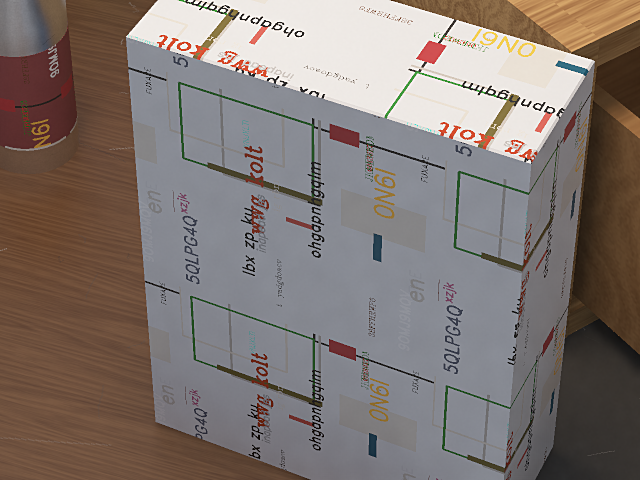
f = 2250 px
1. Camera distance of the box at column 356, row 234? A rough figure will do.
About 825 millimeters from the camera.
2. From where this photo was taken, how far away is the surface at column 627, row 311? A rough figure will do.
It's about 961 millimeters away.
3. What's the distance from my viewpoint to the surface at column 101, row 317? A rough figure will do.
1003 millimeters or so.
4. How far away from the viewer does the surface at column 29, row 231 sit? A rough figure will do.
Somewhere near 1043 millimeters.
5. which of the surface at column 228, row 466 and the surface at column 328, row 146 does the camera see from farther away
The farther one is the surface at column 228, row 466.
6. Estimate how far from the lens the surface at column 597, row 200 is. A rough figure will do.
It's about 945 millimeters away.
